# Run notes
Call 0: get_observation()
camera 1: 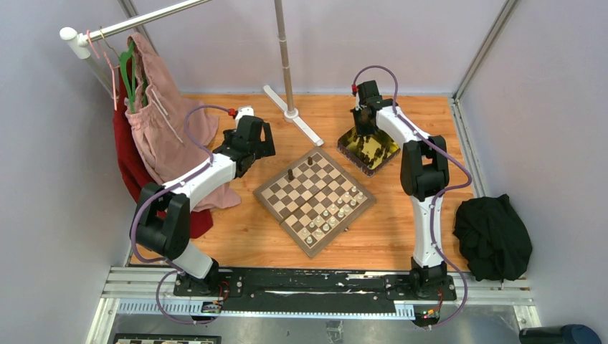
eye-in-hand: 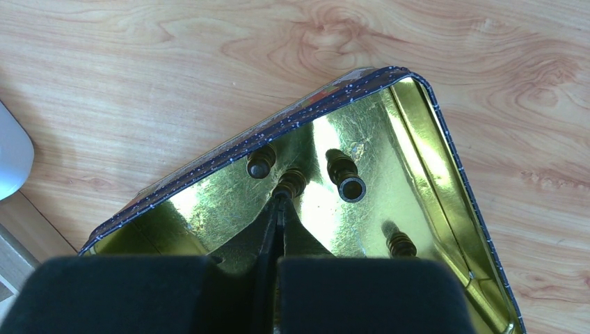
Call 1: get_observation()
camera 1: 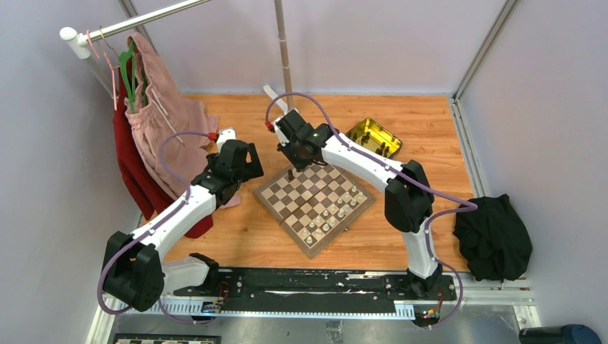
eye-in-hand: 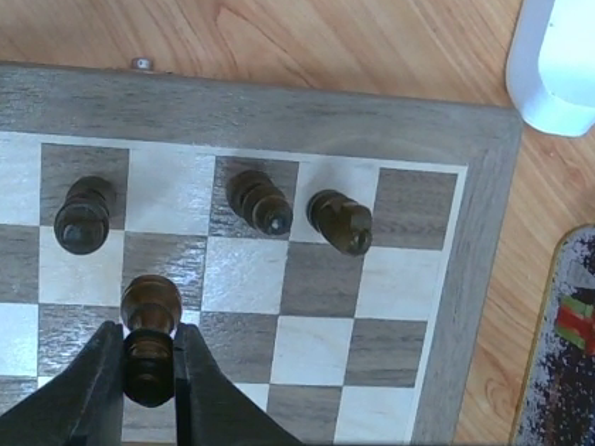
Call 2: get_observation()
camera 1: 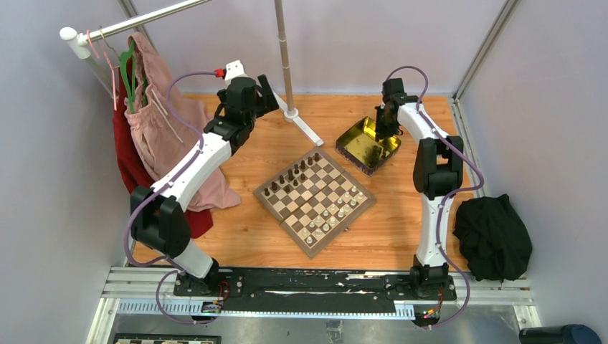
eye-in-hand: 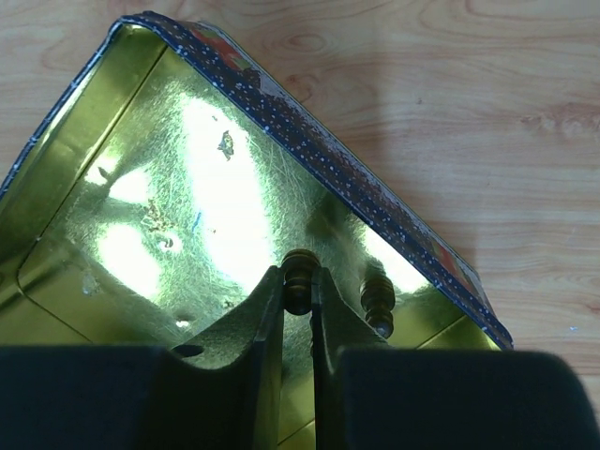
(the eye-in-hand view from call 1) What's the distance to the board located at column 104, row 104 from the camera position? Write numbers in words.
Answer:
twenty centimetres
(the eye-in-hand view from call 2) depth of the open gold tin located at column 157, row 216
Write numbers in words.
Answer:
eighteen centimetres
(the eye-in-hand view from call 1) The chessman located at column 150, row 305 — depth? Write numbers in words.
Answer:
sixteen centimetres
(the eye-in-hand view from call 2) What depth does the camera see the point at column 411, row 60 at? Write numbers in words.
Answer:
fifteen centimetres
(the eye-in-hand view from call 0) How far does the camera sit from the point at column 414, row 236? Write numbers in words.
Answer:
nineteen centimetres
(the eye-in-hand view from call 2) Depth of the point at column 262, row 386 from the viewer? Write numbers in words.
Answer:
eight centimetres
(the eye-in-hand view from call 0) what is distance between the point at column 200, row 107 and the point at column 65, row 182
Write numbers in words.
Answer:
ten centimetres
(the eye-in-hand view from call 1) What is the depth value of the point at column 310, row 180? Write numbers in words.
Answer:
twenty-three centimetres
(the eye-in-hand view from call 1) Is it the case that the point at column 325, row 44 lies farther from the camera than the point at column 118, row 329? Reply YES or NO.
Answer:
YES
